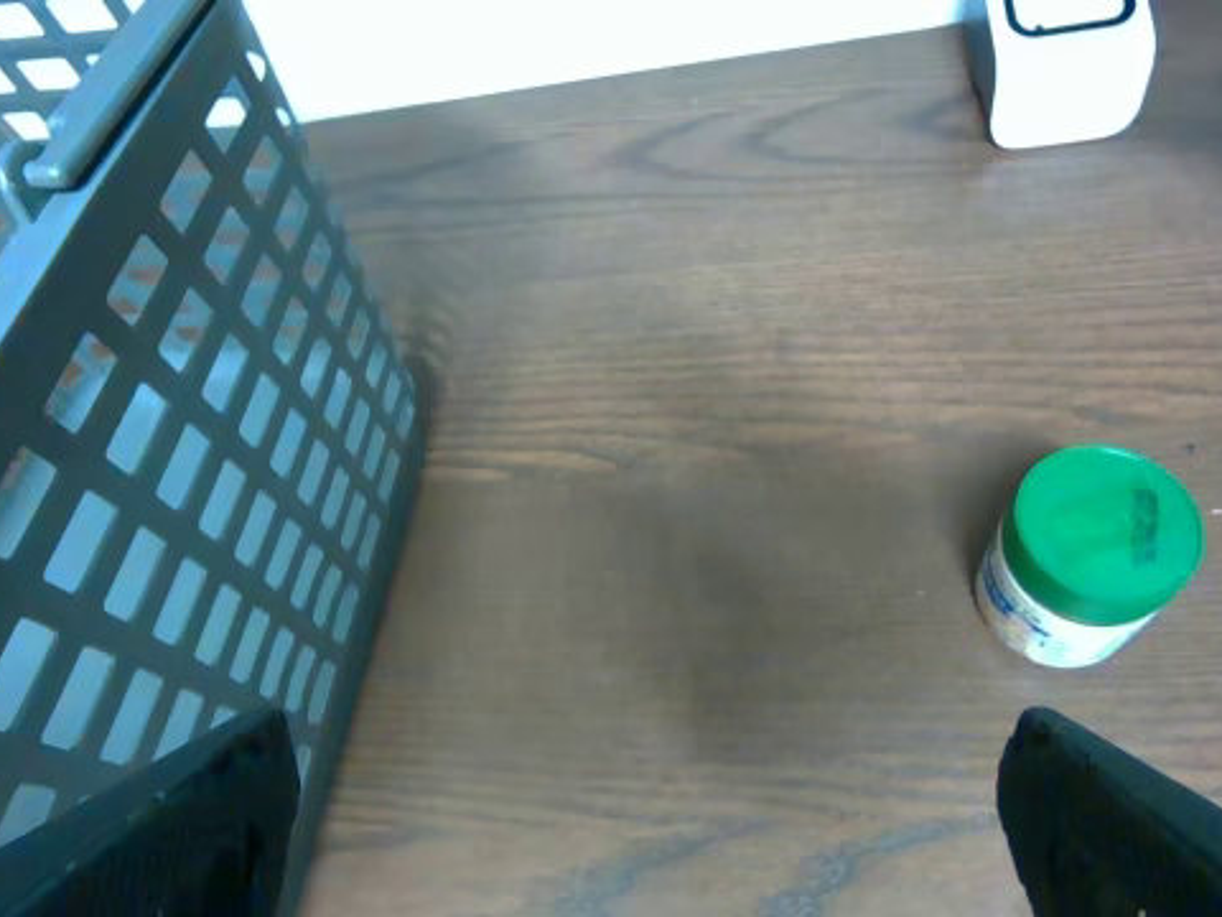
max dimension of the green-lidded jar: 10 cm.
depth of the green-lidded jar: 30 cm.
